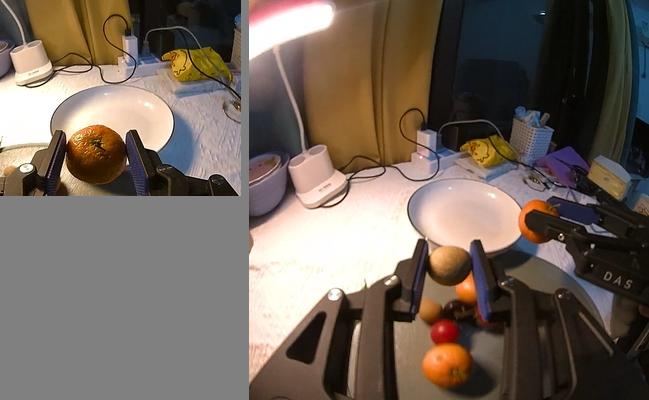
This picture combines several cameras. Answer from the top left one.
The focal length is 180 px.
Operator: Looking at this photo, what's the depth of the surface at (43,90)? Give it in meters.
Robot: approximately 0.370 m
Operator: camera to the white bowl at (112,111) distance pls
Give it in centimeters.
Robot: approximately 30.2 cm
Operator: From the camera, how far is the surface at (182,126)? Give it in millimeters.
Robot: approximately 275 mm
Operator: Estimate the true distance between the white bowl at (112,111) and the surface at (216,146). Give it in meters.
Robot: approximately 0.179 m
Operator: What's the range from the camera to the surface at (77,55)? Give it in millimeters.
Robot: approximately 468 mm
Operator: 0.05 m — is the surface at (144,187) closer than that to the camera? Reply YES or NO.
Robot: NO
